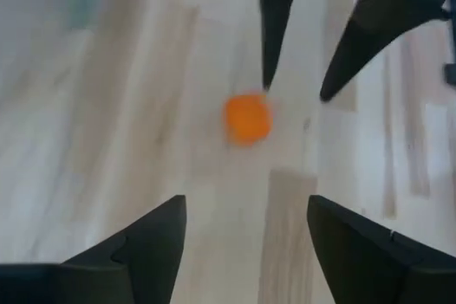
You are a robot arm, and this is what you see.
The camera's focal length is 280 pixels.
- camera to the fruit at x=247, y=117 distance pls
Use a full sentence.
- In this image, the depth of the fruit at x=247, y=117 is roughly 9.1 inches.
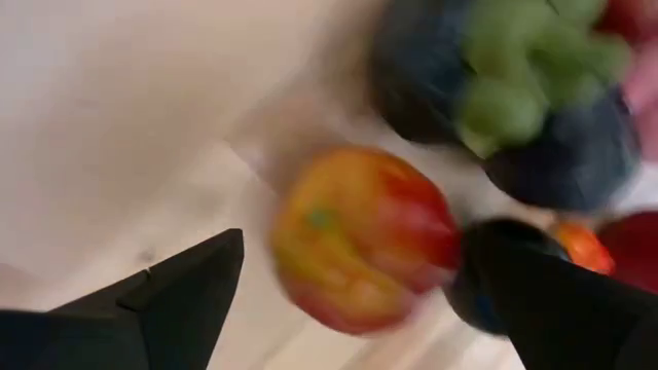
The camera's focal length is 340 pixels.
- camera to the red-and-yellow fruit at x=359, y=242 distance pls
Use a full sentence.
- In this image, the depth of the red-and-yellow fruit at x=359, y=242 is roughly 3.9 inches.
